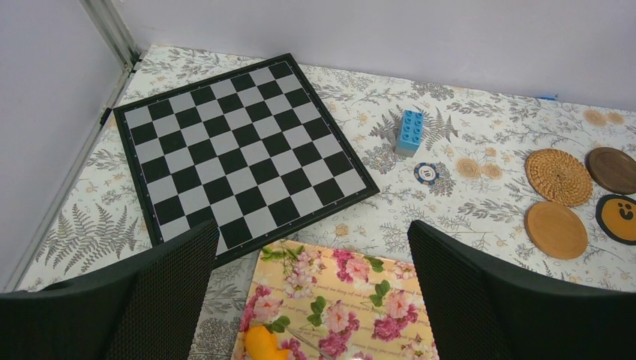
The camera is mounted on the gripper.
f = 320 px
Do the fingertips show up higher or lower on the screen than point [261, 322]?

Higher.

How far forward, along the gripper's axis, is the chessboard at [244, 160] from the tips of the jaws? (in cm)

26 cm.

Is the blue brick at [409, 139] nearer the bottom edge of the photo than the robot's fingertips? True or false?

False.

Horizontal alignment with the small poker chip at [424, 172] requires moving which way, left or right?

Right.

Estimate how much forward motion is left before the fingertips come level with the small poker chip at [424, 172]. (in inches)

10 in.

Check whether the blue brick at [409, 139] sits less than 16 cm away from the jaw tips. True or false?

False.

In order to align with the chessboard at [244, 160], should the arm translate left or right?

Left.

